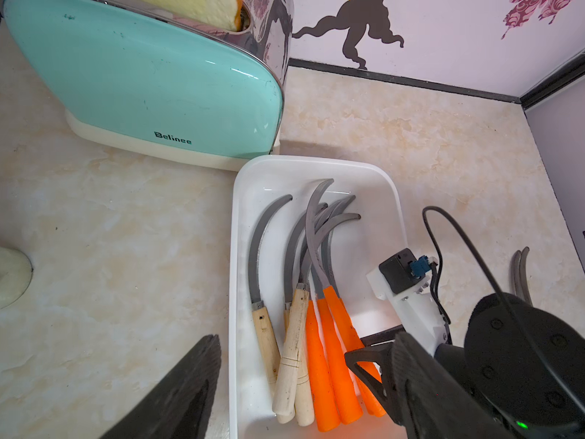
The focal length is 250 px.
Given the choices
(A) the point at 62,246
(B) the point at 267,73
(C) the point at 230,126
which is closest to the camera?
(B) the point at 267,73

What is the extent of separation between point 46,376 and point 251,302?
220mm

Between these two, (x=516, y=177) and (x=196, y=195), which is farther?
(x=516, y=177)

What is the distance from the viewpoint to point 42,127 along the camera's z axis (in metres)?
0.334

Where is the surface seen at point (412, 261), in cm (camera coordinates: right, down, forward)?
(12.0, 3.9, 24.1)

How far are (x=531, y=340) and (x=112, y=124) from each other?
1.386 ft

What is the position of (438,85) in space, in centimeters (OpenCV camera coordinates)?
(36.6, -31.6, 58.6)

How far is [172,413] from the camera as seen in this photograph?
7.1cm

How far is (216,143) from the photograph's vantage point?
1.047ft

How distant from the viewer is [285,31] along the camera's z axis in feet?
0.947

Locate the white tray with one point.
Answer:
(242, 243)

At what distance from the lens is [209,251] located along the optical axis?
1.144 ft

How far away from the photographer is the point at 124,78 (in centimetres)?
23.3

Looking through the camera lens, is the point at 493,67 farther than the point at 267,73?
Yes

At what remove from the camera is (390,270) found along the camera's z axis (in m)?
0.239

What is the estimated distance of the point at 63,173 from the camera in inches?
12.89

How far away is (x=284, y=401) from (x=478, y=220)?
496 millimetres

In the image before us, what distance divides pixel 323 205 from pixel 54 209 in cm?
35.6
